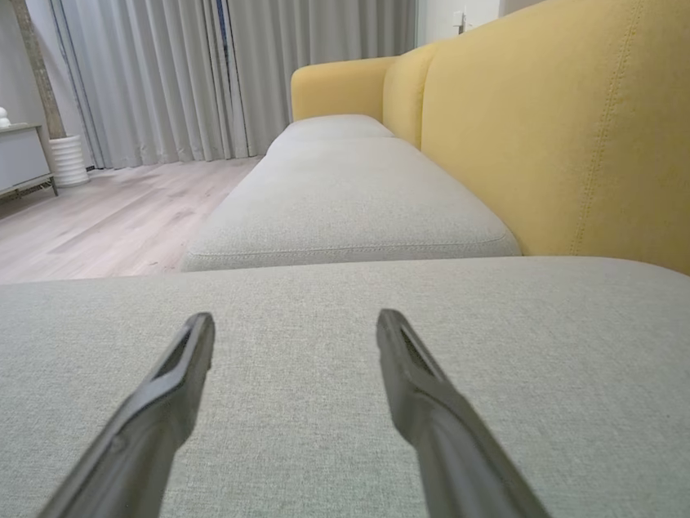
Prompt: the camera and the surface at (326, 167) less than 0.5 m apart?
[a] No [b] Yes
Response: a

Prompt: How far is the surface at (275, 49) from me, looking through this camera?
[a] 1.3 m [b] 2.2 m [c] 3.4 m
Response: c

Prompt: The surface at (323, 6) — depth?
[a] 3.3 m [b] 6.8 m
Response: a

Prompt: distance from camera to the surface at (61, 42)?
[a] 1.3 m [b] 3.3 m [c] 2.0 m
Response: b

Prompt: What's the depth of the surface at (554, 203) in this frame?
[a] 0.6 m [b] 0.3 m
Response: a

